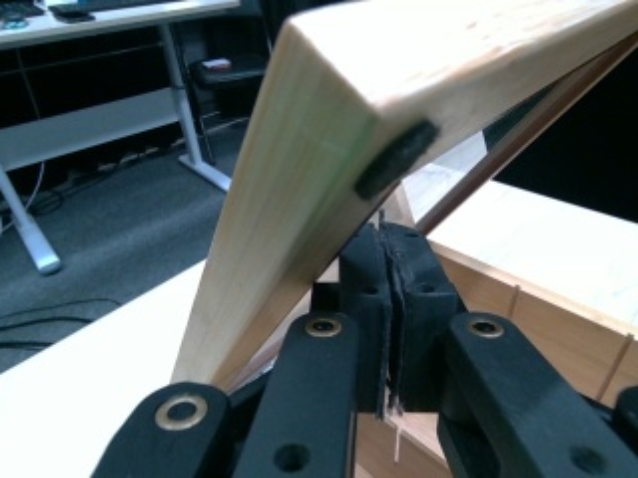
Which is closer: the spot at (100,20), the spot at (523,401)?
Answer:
the spot at (523,401)
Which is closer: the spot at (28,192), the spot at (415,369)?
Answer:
the spot at (415,369)
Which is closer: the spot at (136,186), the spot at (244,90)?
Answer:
the spot at (136,186)
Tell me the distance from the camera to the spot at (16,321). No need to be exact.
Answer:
1.3 meters
